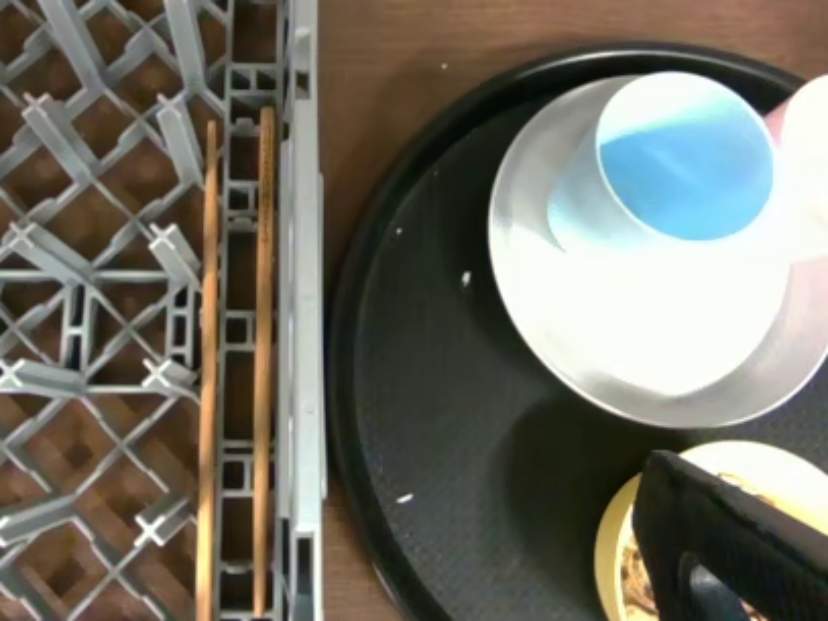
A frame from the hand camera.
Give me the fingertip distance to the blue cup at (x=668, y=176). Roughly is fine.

11 in.

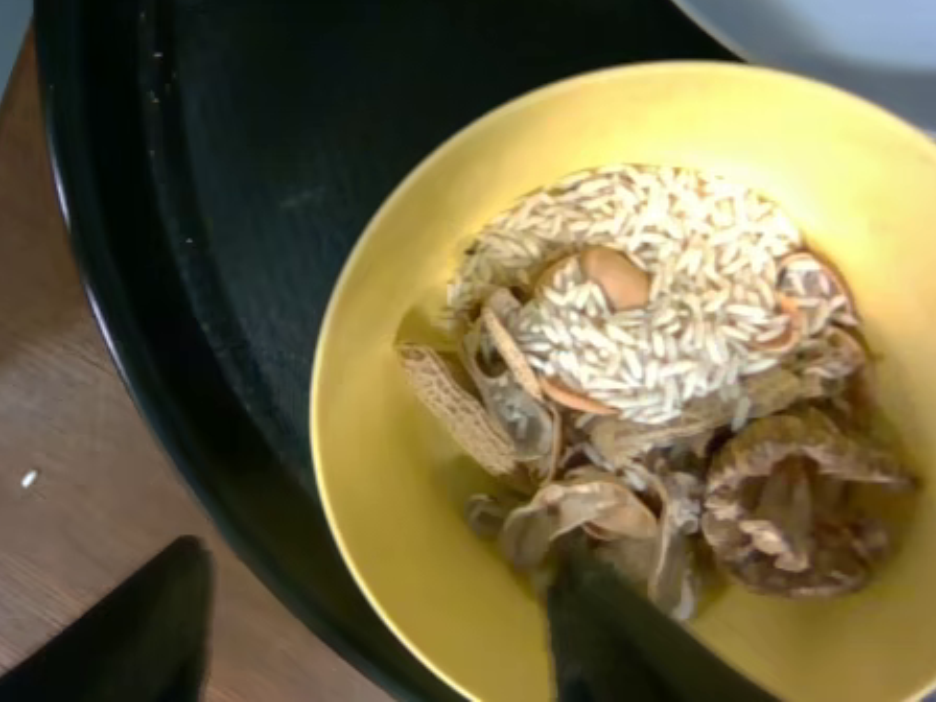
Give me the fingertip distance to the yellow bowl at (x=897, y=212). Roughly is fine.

4 in.

